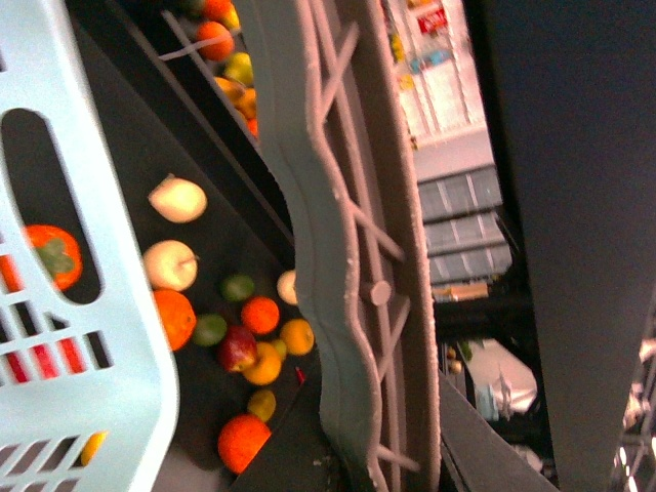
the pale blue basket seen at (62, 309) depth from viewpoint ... 231 millimetres
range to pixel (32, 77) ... 192 millimetres
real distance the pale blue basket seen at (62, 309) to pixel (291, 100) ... 231 millimetres
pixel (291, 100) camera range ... 60 millimetres
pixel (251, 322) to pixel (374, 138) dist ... 825 millimetres
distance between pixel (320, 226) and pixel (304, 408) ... 32 millimetres
